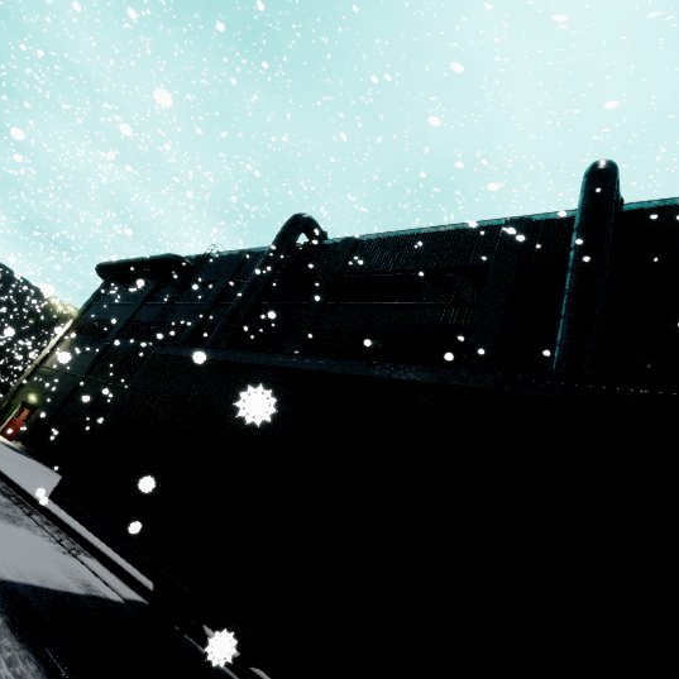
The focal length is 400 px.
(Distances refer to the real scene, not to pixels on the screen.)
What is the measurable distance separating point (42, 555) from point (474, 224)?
10785 mm

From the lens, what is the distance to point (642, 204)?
506 inches

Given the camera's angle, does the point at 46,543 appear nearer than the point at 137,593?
No

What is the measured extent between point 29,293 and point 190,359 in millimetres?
57586

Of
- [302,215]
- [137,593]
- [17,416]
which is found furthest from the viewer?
[17,416]

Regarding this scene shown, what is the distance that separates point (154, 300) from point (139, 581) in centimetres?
2275

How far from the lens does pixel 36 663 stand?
4413mm

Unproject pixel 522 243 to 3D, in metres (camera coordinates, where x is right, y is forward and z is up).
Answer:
(6.69, 14.36, 3.53)

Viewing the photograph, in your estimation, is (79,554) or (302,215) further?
(302,215)

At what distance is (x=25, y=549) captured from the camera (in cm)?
794

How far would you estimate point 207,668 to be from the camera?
6.04m

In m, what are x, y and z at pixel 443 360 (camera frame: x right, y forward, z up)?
(3.49, 13.35, -0.67)

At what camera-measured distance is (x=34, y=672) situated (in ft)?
14.0

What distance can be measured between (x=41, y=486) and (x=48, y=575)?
8.75 meters

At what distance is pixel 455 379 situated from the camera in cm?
379

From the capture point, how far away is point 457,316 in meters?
14.1

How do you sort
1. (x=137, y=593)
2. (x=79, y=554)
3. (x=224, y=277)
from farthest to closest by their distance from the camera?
(x=224, y=277) > (x=79, y=554) > (x=137, y=593)

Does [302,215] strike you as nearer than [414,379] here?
No

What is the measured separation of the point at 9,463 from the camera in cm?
1615

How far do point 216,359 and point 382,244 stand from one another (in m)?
14.1

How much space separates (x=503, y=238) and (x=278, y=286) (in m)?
11.3

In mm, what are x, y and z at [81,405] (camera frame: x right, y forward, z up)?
(-14637, 23727, -3667)

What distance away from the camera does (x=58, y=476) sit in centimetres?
1938
